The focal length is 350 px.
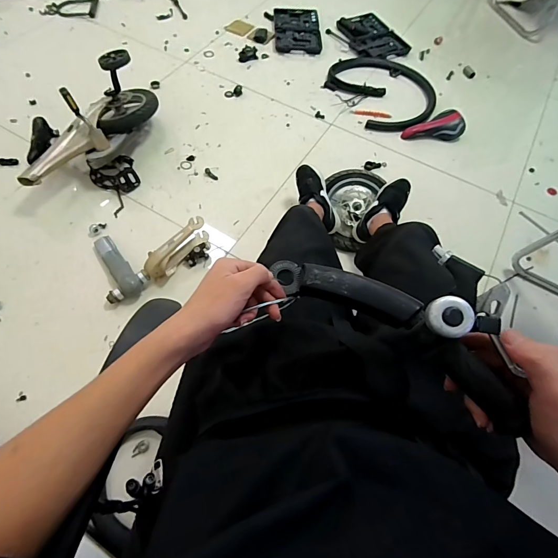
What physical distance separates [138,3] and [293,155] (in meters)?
1.32

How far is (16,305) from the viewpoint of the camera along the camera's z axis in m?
1.03

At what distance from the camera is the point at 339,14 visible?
1.83 metres

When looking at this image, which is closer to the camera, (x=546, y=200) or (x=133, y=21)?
(x=546, y=200)

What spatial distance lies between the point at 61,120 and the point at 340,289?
1.67m

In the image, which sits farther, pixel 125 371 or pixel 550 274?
pixel 550 274

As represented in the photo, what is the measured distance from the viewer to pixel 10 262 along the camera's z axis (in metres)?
1.07

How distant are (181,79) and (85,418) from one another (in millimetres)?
1665

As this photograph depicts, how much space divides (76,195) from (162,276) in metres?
0.49

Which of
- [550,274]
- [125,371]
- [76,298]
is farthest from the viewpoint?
[550,274]

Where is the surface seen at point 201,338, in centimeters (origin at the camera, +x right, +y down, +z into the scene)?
(-7.0, 5.3, 31.2)

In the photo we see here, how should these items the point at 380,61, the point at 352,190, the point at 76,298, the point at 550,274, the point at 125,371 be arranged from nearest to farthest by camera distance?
the point at 125,371 → the point at 76,298 → the point at 352,190 → the point at 550,274 → the point at 380,61

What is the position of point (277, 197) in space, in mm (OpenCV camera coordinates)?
(-8, -299, 1270)

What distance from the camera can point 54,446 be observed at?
25.0 centimetres

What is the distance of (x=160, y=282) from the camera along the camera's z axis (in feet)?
3.61

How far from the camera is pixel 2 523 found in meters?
0.22

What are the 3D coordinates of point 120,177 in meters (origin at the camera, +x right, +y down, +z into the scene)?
(-0.568, -0.363, 1.225)

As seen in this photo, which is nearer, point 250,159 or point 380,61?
point 250,159

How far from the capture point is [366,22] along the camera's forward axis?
1.78 m

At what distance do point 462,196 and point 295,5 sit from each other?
1395 mm

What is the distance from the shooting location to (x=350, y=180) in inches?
48.00

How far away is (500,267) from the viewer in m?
1.25

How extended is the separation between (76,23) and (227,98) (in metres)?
0.94
